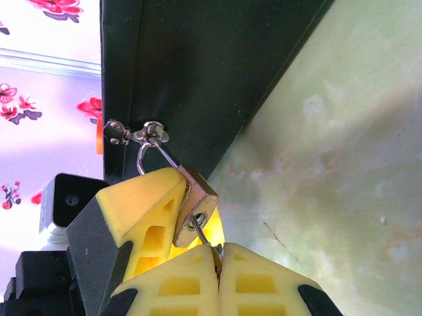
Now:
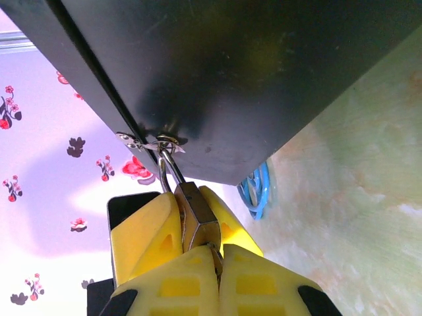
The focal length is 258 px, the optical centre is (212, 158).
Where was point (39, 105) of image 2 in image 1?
out of view
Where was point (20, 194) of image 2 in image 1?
out of view
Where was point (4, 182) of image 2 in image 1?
out of view
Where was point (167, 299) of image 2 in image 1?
on the gripper
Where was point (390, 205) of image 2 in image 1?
[247, 177]
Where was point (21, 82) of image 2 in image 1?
out of view
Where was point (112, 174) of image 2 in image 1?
[17, 202]
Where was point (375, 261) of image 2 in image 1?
[238, 233]
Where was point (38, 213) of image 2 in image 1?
out of view
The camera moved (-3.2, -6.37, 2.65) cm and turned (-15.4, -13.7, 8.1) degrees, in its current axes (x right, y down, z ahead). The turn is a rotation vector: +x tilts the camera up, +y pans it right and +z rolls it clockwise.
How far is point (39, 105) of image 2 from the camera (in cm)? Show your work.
In image 1: out of view, so can't triangulate
Depth by eye ≈ 69.4 cm
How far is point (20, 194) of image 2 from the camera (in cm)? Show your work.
In image 1: out of view, so can't triangulate
Depth by eye ≈ 67.9 cm
